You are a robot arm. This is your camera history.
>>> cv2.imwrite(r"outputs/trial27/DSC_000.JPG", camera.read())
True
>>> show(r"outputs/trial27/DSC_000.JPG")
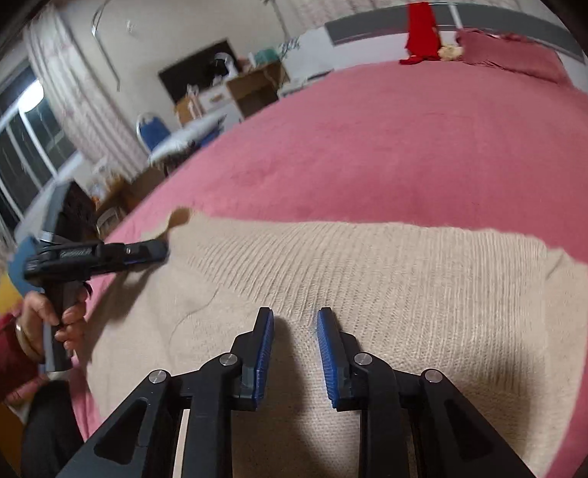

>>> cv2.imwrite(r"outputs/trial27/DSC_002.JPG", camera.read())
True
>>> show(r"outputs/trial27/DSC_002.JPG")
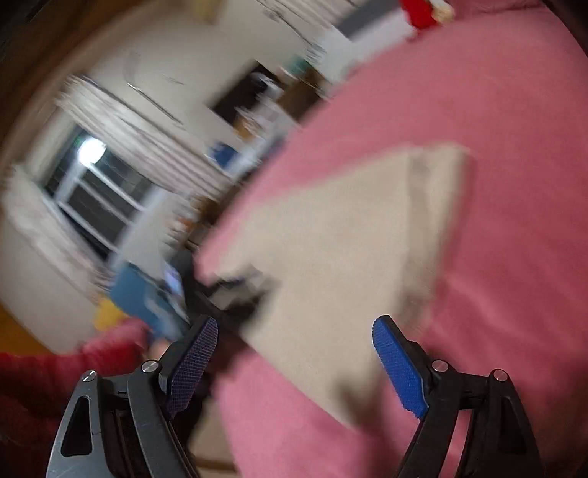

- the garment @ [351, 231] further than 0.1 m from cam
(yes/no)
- yes
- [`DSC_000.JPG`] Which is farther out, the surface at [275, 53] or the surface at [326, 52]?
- the surface at [275, 53]
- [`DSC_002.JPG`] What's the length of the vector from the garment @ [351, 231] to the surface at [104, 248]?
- 2.68 m
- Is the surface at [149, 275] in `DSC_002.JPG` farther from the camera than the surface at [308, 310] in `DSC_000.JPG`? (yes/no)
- yes
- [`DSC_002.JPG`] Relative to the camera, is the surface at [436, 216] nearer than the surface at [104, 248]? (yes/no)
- yes
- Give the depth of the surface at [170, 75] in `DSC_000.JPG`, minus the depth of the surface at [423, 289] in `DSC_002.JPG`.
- 1.41 m
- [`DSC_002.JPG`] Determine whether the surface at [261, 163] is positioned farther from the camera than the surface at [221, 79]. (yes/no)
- no
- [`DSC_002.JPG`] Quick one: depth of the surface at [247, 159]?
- 1.44 m
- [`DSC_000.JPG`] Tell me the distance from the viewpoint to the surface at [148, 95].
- 1.51 m
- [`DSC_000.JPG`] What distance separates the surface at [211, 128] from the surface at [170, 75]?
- 1.07 m
